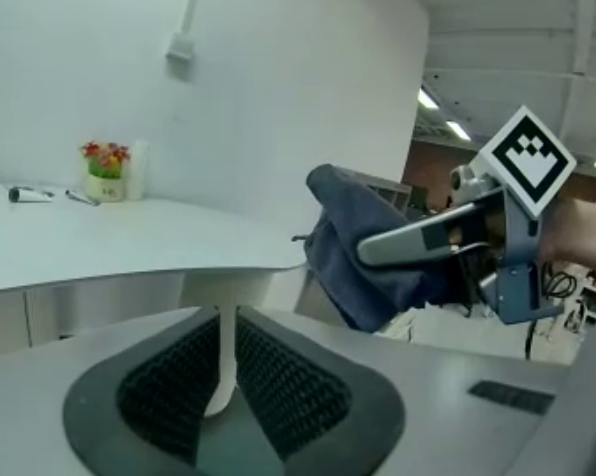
Input: What's the depth to point column 422, row 41 in millimetres?
Output: 1807 mm
Input: Is point column 36, row 119 nearer the camera than point column 279, row 327 is?
Output: no
Input: How much distance separates the camera from point column 13, row 171 in millimetres?
Output: 527 mm
Input: From the camera, how far is point column 330, row 136 in millimetres?
Output: 1438 mm
Input: Estimate depth: point column 286, row 189. Answer in millimetres.
Output: 1365 mm
Input: I'd like to know the distance between point column 279, row 327 and point column 36, row 119. Answer in millimetres.
Output: 979 mm
Input: What depth would a depth sensor at the camera report for point column 73, row 99 in millimetres?
Output: 571 mm
